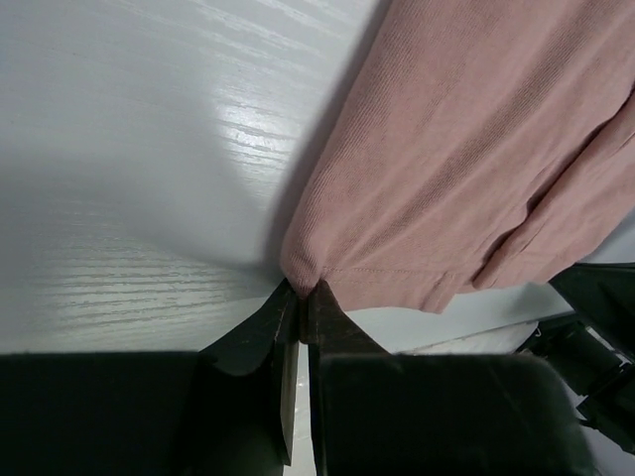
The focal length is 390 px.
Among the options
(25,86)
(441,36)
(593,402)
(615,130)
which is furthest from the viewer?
(593,402)

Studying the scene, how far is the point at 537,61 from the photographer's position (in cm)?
12.9

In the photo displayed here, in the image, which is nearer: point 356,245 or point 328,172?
point 328,172

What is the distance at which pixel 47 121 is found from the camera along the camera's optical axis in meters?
0.076

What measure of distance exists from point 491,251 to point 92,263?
0.615ft

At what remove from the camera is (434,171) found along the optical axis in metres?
0.140

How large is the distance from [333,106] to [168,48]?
0.146 feet

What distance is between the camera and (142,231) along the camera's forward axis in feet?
0.339

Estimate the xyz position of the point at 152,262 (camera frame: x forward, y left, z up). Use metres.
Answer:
(0.112, 0.049, -0.005)

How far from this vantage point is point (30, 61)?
0.069 m

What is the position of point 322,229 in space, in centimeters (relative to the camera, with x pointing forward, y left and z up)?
(12.6, -0.1, 0.5)

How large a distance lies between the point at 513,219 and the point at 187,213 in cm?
16.3

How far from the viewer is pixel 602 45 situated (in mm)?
139

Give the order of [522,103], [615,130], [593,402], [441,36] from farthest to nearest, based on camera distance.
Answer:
[593,402]
[615,130]
[522,103]
[441,36]

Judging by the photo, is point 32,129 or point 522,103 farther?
point 522,103

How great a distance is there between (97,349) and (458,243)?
6.04 inches

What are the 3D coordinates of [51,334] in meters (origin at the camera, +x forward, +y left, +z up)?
(0.111, 0.078, -0.026)

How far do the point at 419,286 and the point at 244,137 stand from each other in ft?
0.418

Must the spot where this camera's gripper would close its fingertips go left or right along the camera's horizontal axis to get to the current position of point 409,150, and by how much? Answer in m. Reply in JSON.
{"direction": "right", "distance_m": 0.035}

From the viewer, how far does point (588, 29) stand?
13.1 cm

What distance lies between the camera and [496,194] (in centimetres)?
17.0

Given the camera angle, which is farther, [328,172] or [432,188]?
[432,188]

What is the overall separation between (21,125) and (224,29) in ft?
0.146

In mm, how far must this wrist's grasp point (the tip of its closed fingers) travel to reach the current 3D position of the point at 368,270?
29

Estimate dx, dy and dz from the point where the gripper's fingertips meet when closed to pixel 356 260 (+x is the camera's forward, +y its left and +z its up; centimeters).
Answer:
(0.1, -2.0, 1.0)

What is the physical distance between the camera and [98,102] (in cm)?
7.8

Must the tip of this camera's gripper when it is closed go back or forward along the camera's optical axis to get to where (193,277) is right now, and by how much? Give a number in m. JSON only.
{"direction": "back", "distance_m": 0.026}
